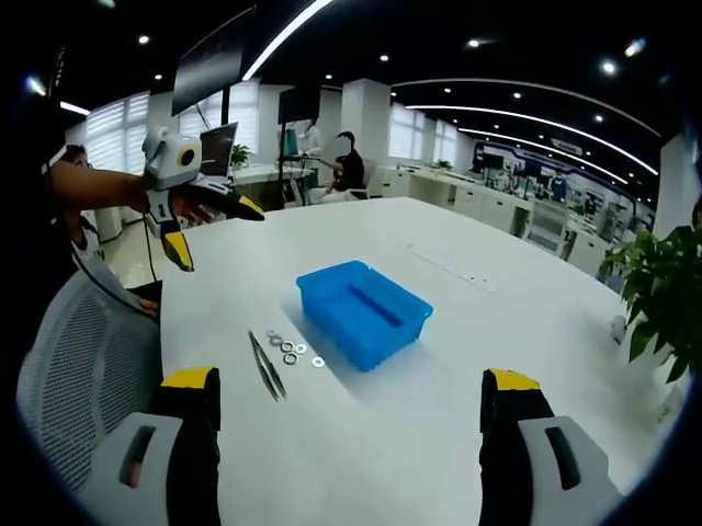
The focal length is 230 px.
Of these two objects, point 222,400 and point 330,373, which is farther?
point 330,373

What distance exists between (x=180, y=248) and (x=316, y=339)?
0.209 m

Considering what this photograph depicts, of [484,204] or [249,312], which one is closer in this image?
[249,312]

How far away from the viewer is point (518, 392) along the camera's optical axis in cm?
7.0

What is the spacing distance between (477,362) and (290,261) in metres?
0.407

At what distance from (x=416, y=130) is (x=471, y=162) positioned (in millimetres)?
1732

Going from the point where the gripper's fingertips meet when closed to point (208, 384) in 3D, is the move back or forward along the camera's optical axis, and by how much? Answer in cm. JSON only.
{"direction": "back", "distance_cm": 4.6}

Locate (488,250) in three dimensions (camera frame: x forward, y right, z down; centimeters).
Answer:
(64.7, 42.9, -5.5)

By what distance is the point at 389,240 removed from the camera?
637 mm

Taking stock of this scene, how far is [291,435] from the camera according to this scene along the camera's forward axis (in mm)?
177

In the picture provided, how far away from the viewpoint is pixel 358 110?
3.572m

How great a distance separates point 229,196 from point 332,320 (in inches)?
8.40

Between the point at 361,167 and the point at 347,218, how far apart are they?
5.873ft

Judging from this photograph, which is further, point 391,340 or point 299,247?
point 299,247

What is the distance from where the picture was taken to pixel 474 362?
0.891 ft

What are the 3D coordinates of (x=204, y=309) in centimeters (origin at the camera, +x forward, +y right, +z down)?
(32.3, -24.6, 7.0)

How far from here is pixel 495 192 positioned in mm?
2150

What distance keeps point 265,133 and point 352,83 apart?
189.7 centimetres

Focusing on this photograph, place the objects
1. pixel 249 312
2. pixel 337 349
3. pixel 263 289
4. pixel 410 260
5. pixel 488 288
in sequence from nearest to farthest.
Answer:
pixel 337 349 → pixel 249 312 → pixel 263 289 → pixel 488 288 → pixel 410 260

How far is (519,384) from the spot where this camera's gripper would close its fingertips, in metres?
0.088

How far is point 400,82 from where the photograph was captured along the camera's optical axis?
10.652ft

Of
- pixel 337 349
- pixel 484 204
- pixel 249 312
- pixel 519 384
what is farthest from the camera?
pixel 484 204

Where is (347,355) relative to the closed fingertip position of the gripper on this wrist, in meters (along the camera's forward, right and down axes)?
(0.149, -0.012, 0.048)

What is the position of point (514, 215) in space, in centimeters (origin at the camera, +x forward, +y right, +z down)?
(203.2, 175.5, -56.8)

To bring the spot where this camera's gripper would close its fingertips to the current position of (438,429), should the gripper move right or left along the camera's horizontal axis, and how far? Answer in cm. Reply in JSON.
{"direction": "right", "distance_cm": 8.5}

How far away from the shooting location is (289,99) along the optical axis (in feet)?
4.929

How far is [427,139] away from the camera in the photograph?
5173 millimetres
